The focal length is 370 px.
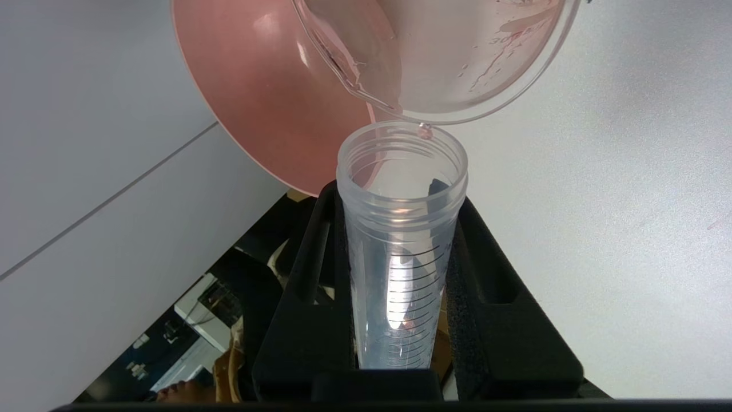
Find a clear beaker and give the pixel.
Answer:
(457,69)

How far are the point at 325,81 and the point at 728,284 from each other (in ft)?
0.921

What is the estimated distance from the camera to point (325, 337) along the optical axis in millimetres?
70

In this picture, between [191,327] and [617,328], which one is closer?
[617,328]

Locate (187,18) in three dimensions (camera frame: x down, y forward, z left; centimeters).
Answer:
(-11.0, 21.7, 10.3)

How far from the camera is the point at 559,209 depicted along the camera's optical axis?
0.243 meters

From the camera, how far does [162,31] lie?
291 mm

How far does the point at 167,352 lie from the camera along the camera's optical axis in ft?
9.967

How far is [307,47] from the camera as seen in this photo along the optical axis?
260mm

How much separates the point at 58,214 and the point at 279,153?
0.206 meters

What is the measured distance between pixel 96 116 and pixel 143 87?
0.145 ft

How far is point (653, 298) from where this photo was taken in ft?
0.808

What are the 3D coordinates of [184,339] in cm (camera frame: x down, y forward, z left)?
(107.5, 290.5, 141.0)

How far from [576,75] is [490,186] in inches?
3.91

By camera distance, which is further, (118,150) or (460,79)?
(118,150)

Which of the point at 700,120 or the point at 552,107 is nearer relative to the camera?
the point at 700,120

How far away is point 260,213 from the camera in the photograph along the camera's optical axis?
749 mm

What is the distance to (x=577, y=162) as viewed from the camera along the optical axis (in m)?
0.213
